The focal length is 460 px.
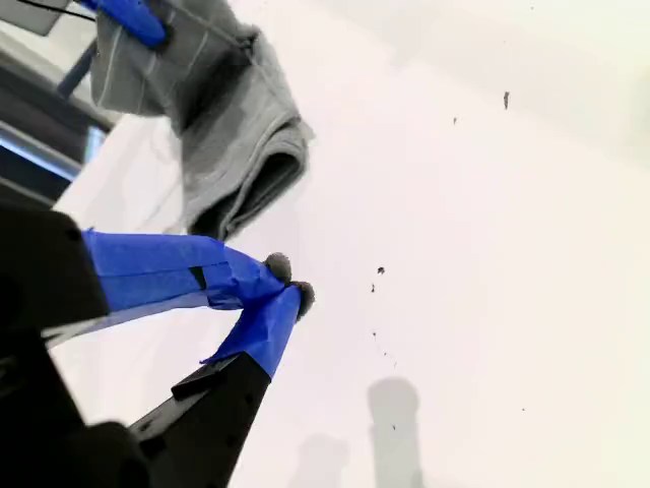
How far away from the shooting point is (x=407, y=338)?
6.43 inches

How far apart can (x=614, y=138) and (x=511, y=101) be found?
43 mm

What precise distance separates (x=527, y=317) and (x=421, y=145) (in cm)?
8.7

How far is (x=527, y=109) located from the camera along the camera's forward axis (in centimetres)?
17.3

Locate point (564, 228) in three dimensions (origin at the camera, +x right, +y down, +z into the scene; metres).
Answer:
(0.075, -0.005, 0.147)

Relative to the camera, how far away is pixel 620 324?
12.8 cm

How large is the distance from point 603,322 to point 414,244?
0.069 m

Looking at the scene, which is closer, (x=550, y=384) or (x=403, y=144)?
(x=550, y=384)

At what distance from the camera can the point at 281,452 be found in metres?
0.174

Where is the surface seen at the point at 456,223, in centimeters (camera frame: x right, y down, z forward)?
(4.8, -0.8, 17.1)

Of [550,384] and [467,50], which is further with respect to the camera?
[467,50]

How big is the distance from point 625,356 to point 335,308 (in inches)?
3.98

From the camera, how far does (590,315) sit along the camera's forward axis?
133 mm

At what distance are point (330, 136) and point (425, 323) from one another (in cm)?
11.6

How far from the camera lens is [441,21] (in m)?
0.220

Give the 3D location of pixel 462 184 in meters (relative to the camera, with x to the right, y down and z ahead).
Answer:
(0.051, -0.023, 0.177)

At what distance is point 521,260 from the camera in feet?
0.496

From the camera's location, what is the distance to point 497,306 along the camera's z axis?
0.150 metres

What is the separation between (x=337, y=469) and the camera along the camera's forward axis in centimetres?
15.8

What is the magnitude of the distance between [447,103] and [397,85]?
0.032 meters

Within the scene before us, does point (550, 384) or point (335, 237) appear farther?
point (335, 237)
